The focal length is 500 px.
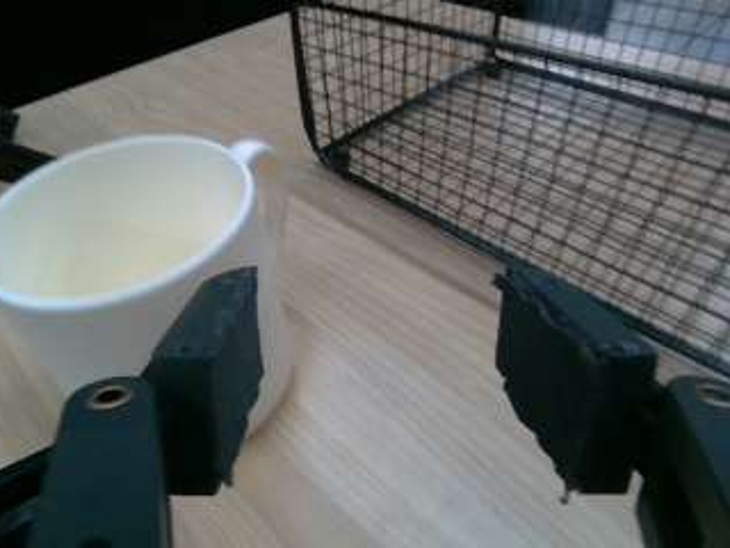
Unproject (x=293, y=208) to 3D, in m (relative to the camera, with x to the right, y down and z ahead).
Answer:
(-0.042, -0.038, 0.290)

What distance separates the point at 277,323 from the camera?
184mm

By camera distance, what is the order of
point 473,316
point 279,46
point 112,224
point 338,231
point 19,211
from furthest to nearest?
point 279,46, point 338,231, point 473,316, point 112,224, point 19,211

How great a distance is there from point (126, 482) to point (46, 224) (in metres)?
0.150

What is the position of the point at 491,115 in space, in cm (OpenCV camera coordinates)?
(9.0, -11.3, 35.9)

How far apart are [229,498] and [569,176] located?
9.94 inches

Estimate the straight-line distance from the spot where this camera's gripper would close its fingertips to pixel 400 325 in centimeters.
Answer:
11.5

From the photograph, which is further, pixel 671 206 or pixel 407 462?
pixel 671 206

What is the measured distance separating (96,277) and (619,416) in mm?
178

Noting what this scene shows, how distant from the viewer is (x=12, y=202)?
15.4cm

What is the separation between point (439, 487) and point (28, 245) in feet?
0.531

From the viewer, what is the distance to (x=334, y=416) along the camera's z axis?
19.3 cm

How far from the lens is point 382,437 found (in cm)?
18.7

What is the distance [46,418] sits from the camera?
0.194 meters

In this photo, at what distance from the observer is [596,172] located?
0.998ft

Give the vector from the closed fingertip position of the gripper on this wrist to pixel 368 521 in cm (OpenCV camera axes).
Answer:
(-0.2, 7.6, 5.2)

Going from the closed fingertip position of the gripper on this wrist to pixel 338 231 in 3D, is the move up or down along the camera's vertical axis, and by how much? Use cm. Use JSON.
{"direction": "up", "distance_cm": 3.0}

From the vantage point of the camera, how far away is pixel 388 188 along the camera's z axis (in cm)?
29.9

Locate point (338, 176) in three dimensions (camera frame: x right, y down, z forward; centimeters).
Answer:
(-1.7, -6.1, 31.1)

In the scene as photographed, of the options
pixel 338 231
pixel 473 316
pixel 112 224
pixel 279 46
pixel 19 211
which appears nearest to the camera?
pixel 19 211

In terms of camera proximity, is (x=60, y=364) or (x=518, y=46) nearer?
(x=60, y=364)

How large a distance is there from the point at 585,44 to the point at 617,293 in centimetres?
30.9

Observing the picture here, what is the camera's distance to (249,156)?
0.182m

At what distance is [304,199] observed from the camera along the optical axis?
295 mm

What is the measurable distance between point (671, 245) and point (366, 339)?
0.165 metres

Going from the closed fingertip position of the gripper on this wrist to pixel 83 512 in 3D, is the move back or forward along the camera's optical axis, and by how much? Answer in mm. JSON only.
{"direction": "back", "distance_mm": 68}

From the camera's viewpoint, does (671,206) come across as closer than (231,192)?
No
